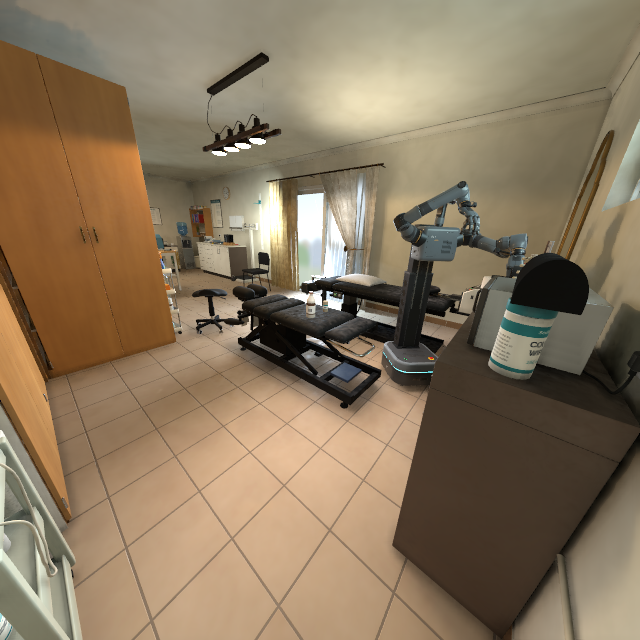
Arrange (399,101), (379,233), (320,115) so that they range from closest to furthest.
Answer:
(399,101)
(320,115)
(379,233)

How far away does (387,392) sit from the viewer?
2.006 m

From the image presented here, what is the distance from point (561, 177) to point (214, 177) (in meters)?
6.938

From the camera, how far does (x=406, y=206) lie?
11.311 feet

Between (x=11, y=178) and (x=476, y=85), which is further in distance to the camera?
(x=476, y=85)

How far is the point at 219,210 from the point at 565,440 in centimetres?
758.9

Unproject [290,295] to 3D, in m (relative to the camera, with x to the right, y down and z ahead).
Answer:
(-0.611, -0.507, 4.875)

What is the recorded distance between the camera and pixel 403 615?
0.836 m

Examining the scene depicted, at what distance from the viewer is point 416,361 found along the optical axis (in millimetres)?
2017

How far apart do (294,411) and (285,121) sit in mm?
3431

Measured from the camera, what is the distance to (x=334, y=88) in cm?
225.6

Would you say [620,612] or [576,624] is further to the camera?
[576,624]

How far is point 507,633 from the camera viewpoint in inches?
30.32

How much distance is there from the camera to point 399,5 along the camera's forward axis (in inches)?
55.66

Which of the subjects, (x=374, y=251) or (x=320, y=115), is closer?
(x=320, y=115)

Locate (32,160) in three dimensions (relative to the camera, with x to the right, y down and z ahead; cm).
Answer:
(-203.5, -112.9, 166.6)

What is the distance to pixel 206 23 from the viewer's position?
5.207 feet

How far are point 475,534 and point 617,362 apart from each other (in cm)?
66.8

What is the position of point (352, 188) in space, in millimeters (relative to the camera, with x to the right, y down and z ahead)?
(505, -2041, 3653)

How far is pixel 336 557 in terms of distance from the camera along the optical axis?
38.52 inches

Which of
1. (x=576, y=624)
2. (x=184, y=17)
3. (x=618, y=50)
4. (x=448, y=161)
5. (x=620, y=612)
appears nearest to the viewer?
(x=620, y=612)

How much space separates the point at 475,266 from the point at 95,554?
4.012 m

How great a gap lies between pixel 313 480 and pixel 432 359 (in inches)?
54.50
